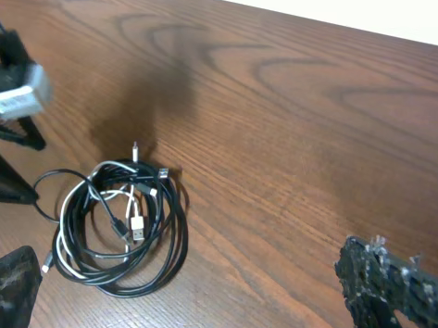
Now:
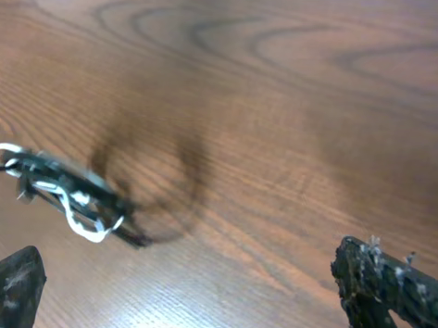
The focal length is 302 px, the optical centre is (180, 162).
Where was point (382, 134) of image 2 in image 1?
[363, 165]
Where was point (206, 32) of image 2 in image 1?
[216, 53]
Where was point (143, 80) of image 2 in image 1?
[151, 88]
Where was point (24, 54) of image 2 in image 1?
[43, 49]
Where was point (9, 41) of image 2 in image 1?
[31, 36]
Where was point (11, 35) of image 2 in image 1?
[33, 31]
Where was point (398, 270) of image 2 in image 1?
on the gripper
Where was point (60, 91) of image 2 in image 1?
[73, 88]
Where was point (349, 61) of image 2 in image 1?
[341, 95]
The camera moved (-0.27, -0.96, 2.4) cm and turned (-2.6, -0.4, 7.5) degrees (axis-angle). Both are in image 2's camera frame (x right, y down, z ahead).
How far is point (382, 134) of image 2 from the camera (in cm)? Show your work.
Same point in image 1: (363, 165)
Lens distortion: small
Corrected for the turn = (363, 165) rotated by (2.6, 0.4, -7.5) degrees = (364, 127)
Shift in x = 364 - 382 = -18 px
Pixels from centre = 364 - 180 = 184 px
Depth = (focal length * move right - pixels from centre * move ahead) / shift = (302 * (-0.27) - 184 * 2.4) / (-18) = (-81.54 - 441.6) / (-18) = -523.14 / (-18) = 29.1 cm
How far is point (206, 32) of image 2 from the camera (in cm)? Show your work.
Same point in image 1: (216, 53)
Lens distortion: small
Corrected for the turn = (216, 53) rotated by (2.6, 0.4, -7.5) degrees = (203, 33)
Shift in x = 203 - 206 = -3 px, too small to triangulate
Estimated depth ~ 40.9 cm
